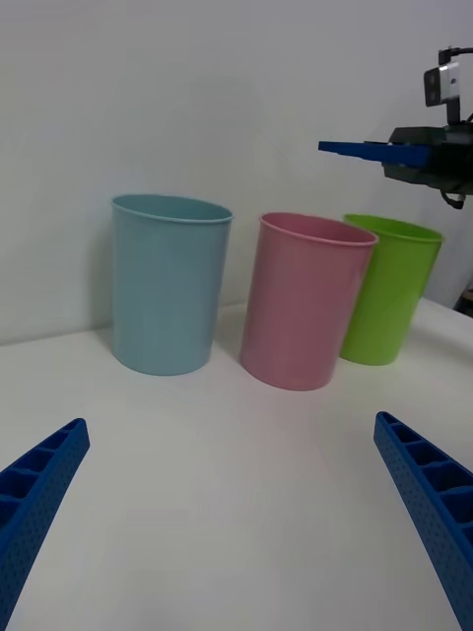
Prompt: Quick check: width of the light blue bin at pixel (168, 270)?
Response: 13.3 cm

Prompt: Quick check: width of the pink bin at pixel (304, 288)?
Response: 13.8 cm

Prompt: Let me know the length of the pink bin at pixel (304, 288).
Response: 26.1 cm

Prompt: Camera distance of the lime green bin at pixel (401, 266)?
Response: 56.8 cm

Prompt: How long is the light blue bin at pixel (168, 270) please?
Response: 25.0 cm

